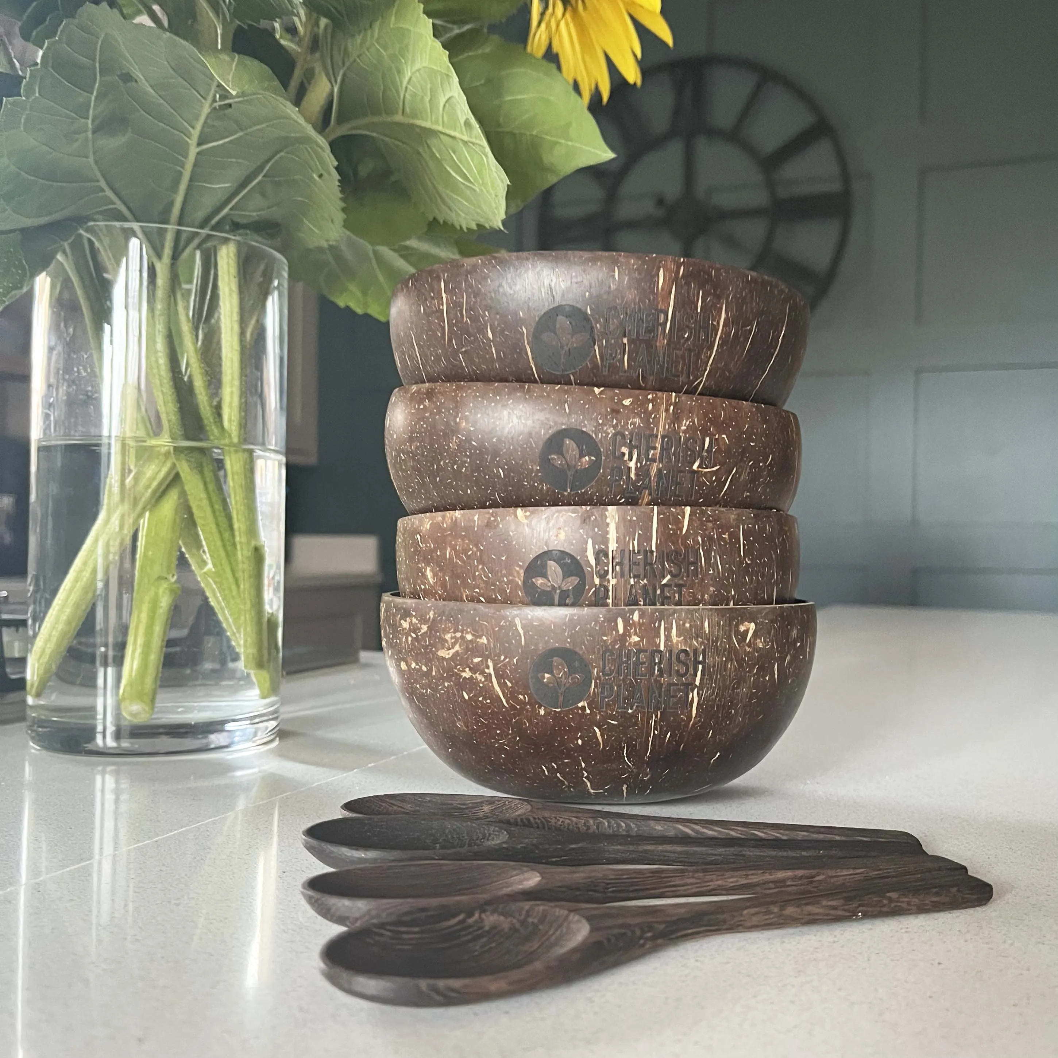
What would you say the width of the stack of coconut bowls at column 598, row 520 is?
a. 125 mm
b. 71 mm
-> a
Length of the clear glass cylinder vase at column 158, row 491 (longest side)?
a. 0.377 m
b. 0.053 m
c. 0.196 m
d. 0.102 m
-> c
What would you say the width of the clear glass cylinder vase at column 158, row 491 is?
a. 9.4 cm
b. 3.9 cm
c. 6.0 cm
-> a
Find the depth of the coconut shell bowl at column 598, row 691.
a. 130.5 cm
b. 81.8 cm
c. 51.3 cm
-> c
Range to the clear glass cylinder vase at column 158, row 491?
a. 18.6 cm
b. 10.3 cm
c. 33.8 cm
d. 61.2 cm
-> d
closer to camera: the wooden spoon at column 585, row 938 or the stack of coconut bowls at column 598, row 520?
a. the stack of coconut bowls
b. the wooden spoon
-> b
